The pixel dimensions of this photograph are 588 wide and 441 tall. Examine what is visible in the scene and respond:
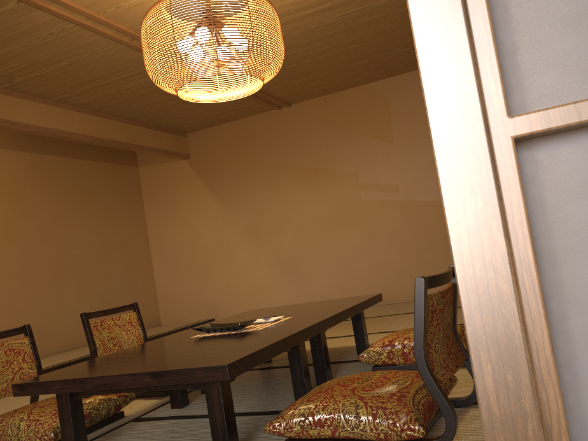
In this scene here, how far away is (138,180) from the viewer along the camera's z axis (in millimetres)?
7635

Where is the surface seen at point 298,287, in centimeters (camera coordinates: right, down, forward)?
(6, 81, 674)

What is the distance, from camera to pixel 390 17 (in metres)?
4.64

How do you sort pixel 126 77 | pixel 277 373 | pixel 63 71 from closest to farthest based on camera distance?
pixel 277 373 < pixel 63 71 < pixel 126 77

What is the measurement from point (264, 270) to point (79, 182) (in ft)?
7.89

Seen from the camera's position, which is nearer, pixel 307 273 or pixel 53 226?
pixel 53 226

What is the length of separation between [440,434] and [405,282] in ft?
14.4

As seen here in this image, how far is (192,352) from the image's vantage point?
229 cm

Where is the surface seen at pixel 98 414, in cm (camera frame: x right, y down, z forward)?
(-94, 94, 274)

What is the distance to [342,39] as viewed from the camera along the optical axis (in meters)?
4.96

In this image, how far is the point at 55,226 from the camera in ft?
20.4

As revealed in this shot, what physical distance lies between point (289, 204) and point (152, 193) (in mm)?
2013

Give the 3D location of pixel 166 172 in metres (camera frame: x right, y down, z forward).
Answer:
(-1.69, -0.63, 7.50)

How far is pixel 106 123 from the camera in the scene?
19.7ft

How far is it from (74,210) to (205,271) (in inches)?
69.0

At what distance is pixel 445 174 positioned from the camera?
257 millimetres

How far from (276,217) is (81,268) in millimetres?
2303

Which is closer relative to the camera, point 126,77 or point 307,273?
point 126,77

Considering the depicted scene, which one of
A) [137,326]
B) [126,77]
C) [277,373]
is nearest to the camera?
[277,373]

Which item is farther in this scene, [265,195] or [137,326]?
[265,195]

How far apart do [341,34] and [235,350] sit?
11.3ft

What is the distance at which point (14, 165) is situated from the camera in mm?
5858

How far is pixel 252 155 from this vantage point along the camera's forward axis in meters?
6.99
